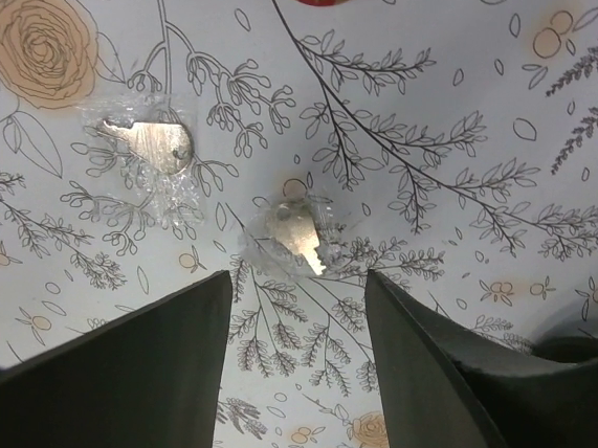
At what distance from the camera does point [108, 336] appear?
[A] 8.2 cm [B] 13.1 cm [C] 5.1 cm [D] 3.2 cm
A
what depth is point [417, 309] at
[A] 17.6 cm [B] 10.4 cm [C] 50.3 cm [D] 29.7 cm
B
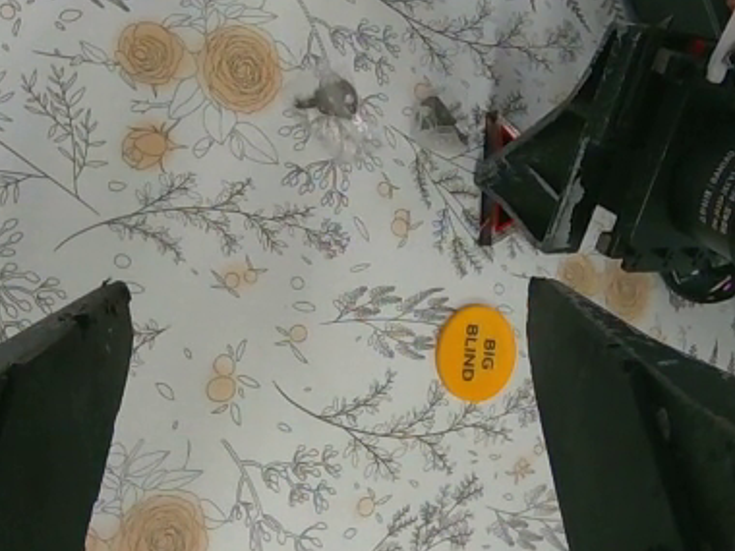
At what distance from the camera does point [45, 412] appear?
[A] 6.2 cm [B] 10.5 cm
B
what depth is point [283, 192] at
[A] 51.8 cm [B] 33.9 cm
B
